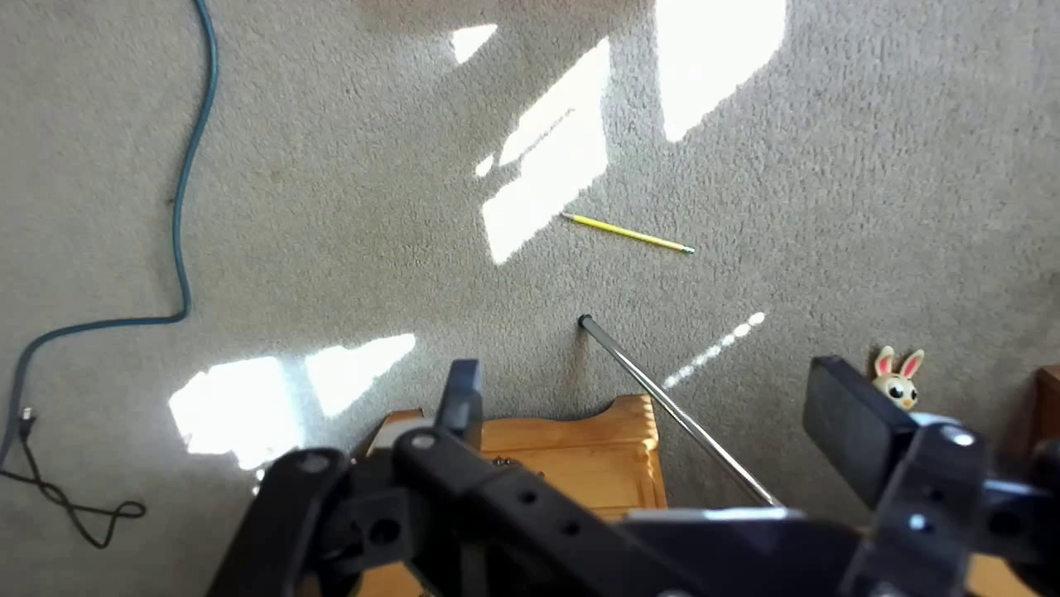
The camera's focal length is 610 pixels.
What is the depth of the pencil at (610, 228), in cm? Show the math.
Actual size ~ 17.2 cm
Edges: (560, 214), (694, 252)
Apparent size = sqrt((694 - 560)**2 + (252 - 214)**2) = 139 px
Distance from the camera = focal length * actual size / apparent size = 610 * 17.2 / 139 = 75.5 cm
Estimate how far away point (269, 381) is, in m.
0.888
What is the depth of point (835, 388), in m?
0.144
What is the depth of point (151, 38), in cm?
72.2
